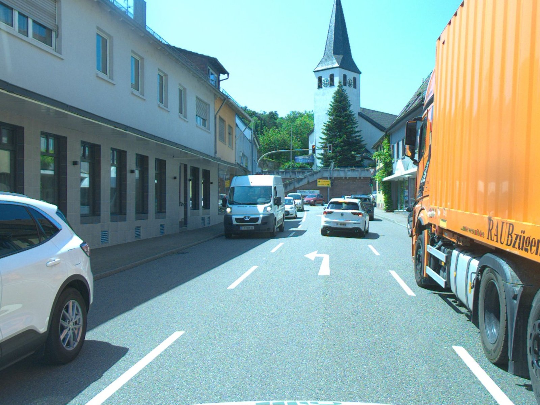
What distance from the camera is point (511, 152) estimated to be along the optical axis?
5049 millimetres

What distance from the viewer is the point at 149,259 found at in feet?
45.8

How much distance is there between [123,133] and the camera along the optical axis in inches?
585

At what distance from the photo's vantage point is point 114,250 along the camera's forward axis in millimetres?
15445

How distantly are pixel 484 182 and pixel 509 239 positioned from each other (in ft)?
3.64

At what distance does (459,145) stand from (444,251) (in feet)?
6.86

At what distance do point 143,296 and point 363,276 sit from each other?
4284mm

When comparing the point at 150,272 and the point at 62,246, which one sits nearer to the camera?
the point at 62,246

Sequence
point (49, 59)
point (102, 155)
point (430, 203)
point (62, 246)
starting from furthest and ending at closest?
point (102, 155) → point (49, 59) → point (430, 203) → point (62, 246)

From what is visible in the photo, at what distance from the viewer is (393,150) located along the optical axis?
152 feet

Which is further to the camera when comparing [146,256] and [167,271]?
[146,256]

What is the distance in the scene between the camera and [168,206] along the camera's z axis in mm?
21577

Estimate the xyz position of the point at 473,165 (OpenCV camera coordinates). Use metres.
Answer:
(2.38, -0.42, 6.40)

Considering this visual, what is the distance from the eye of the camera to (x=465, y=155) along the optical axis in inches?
267

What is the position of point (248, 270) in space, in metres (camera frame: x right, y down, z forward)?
(-0.46, 1.39, 11.74)

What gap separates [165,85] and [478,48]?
17003 millimetres

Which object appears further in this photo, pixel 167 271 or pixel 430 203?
pixel 167 271

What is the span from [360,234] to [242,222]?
5.14 metres

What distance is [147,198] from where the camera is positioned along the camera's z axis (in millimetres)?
19633

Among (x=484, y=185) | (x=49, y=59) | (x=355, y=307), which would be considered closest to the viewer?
(x=484, y=185)

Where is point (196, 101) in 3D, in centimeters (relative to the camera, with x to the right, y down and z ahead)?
(-345, -451, 2558)

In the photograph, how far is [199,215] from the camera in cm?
2582

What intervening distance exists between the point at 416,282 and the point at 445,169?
2821mm
